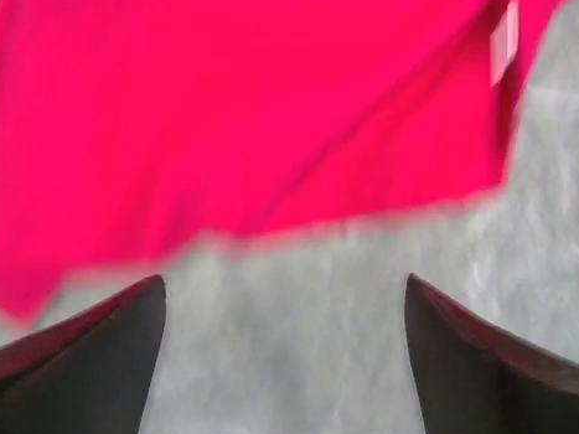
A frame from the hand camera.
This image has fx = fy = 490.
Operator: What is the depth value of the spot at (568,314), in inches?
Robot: Depth: 12.3 inches.
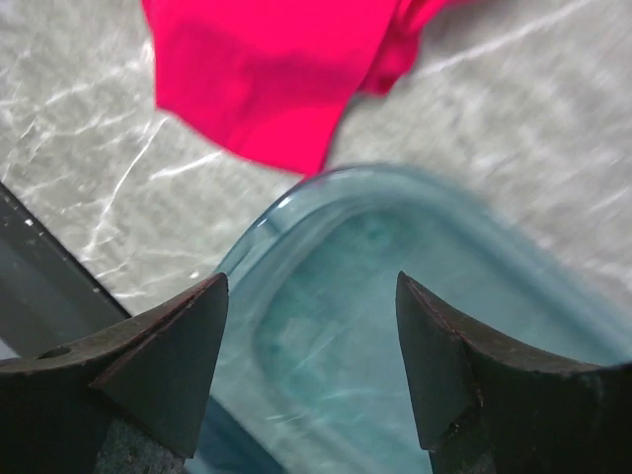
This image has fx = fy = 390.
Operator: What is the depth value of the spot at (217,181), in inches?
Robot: Depth: 11.4 inches.
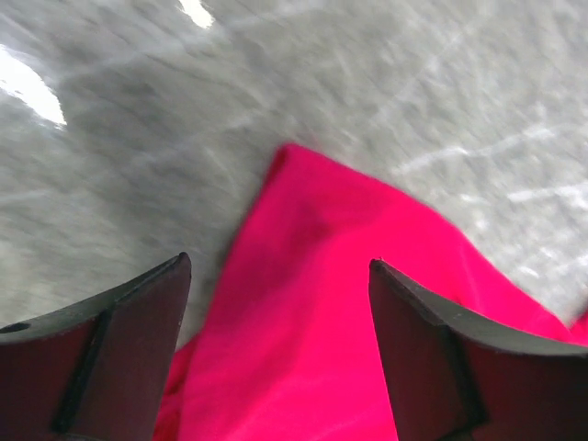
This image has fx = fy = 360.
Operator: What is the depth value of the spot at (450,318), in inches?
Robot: Depth: 3.3 inches.
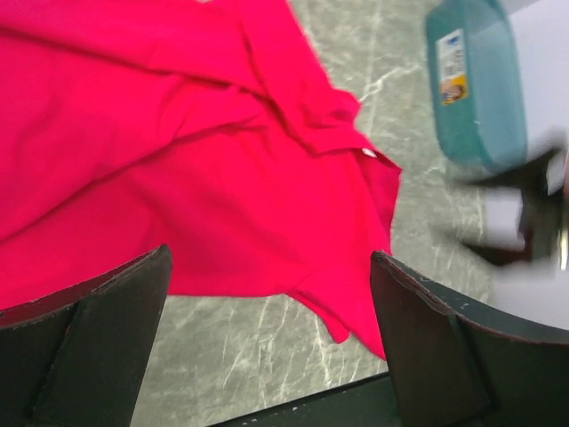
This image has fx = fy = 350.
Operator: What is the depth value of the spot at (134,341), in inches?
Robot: Depth: 4.5 inches.
